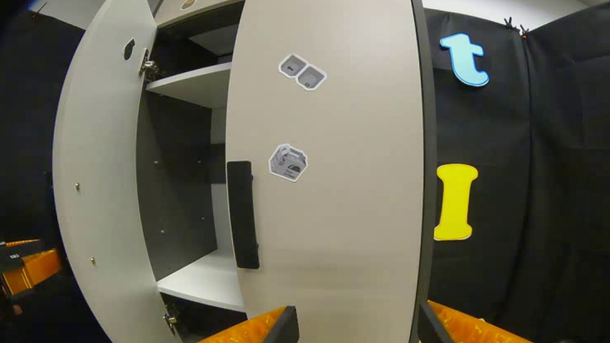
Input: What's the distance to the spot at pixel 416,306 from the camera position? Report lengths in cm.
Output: 30.7 centimeters
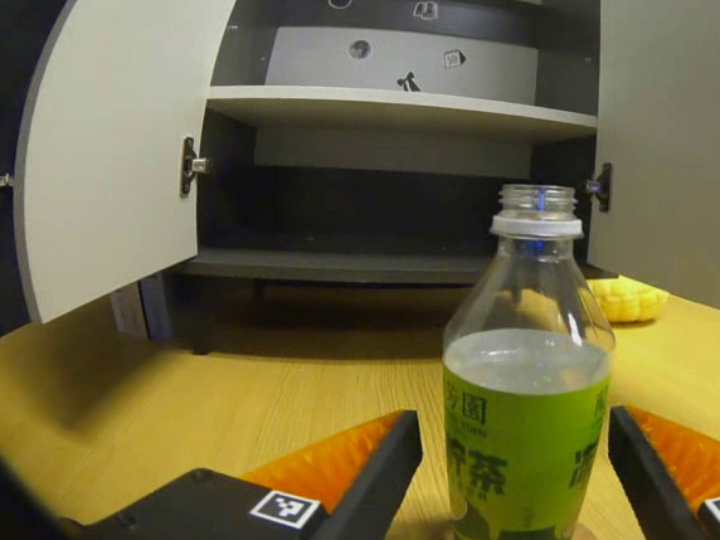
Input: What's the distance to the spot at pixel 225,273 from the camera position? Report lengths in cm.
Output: 44.2 centimeters
